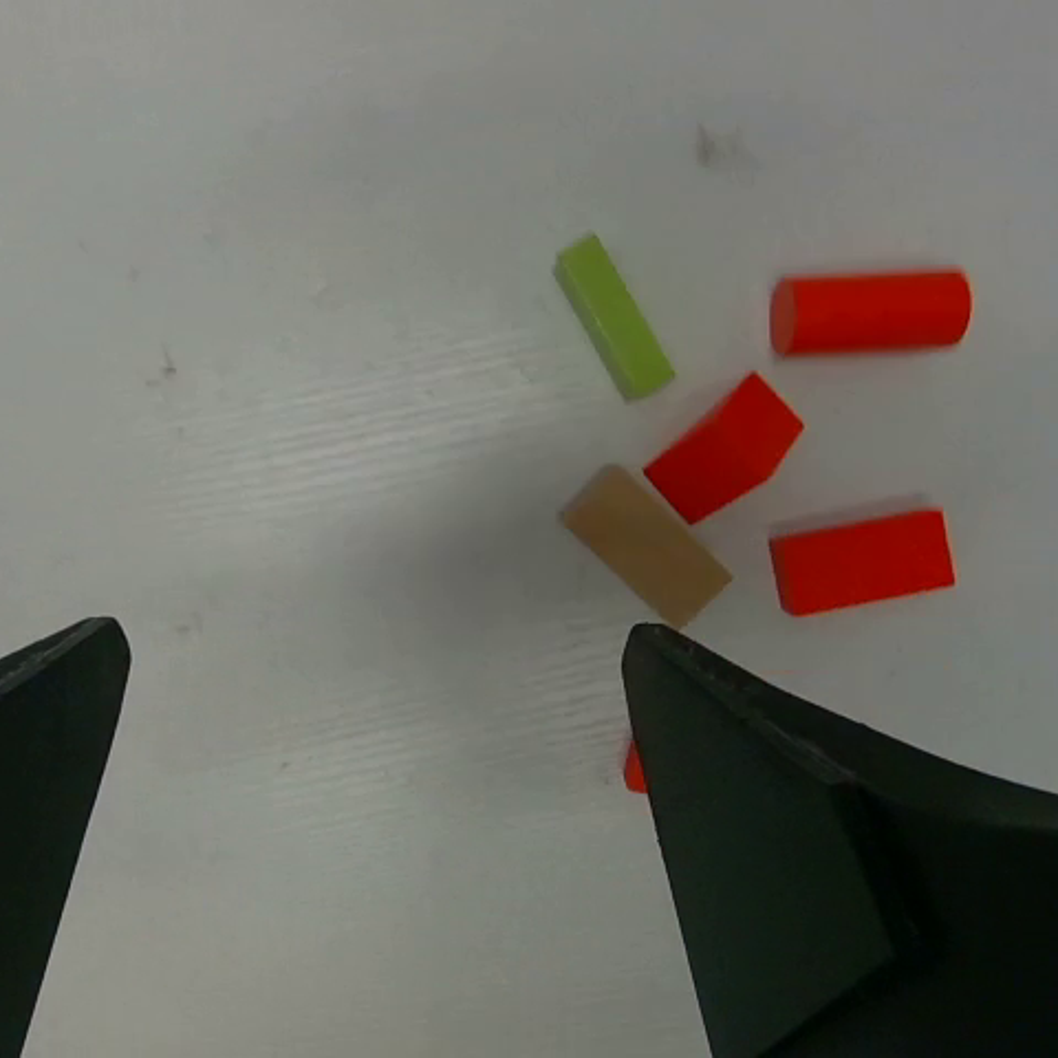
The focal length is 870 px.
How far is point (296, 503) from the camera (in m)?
0.296
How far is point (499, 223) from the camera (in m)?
0.279
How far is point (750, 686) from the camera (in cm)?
11.0
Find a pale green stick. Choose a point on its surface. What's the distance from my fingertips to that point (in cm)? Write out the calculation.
Where the fingertips would meet: pixel (373, 641), depth ≈ 14.9 cm
Pale green stick: pixel (616, 318), depth ≈ 25.6 cm
Ahead = object depth - fingertip depth = 25.6 - 14.9 = 10.7 cm
Right of the fingertips ≈ 6.8 cm
Down from the fingertips ≈ -8.4 cm
Straight-line distance = √(ahead² + right² + down²) = √(10.7² + 6.8² + (-8.4)²) = 15.2 cm
